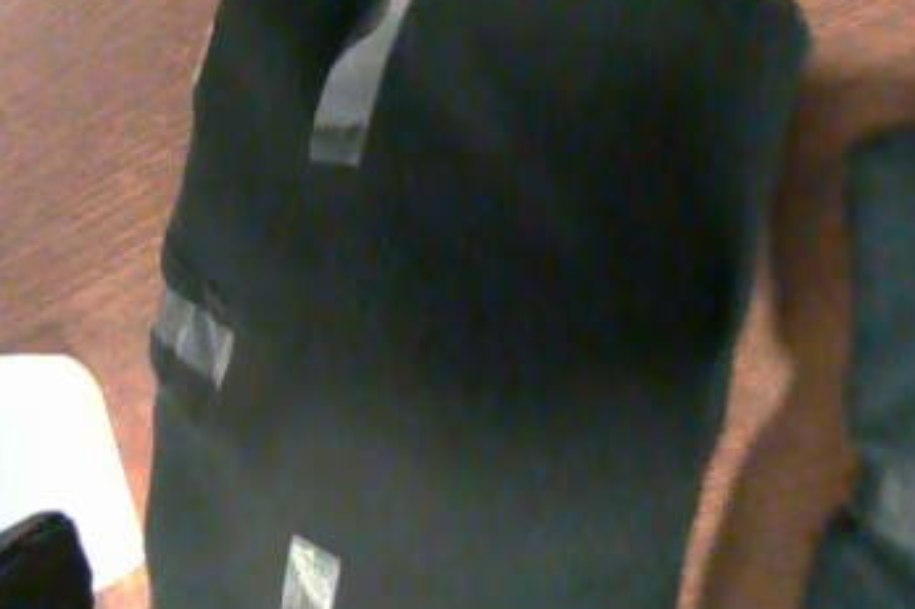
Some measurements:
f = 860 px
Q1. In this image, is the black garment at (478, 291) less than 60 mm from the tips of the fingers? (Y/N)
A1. N

